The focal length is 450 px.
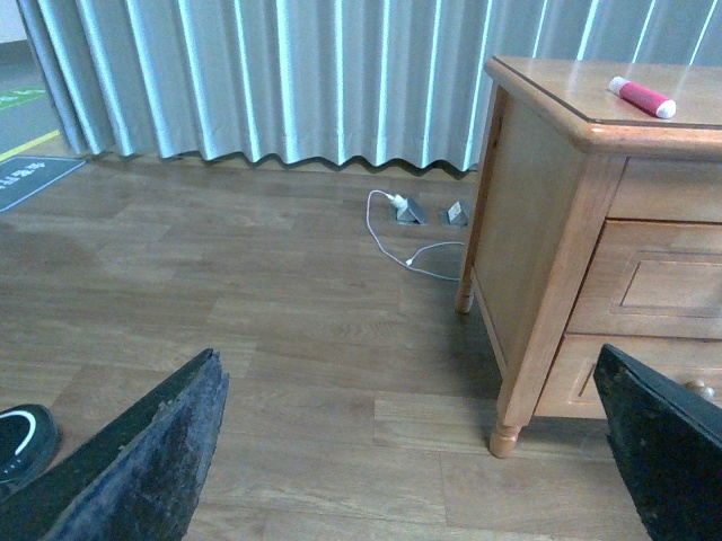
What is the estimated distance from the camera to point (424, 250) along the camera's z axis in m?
1.228

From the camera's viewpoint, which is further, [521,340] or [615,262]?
[521,340]

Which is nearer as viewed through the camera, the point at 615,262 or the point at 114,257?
the point at 615,262

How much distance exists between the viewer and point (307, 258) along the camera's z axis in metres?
1.174

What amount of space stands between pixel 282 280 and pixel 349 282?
16.1 centimetres

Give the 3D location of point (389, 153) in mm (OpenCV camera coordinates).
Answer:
(109, -460, 1677)

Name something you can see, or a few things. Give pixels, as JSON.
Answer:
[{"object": "white cable", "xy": [395, 200]}]

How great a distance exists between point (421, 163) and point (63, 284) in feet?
3.853

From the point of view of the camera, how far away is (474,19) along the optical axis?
54.44 inches

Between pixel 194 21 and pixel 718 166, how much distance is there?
152.1cm

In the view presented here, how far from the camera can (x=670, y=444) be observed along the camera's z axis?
77 mm

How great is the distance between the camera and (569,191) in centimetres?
43.8

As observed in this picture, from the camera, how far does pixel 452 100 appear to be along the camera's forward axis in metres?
1.550

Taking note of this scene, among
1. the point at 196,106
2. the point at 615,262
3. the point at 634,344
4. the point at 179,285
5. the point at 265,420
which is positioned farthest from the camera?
the point at 196,106

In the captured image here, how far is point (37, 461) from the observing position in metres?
0.633

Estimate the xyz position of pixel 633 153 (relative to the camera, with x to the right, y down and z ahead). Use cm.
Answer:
(24.3, -11.0, 39.7)

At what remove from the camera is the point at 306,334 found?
93.7 cm

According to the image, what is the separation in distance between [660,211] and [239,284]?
86.3 centimetres
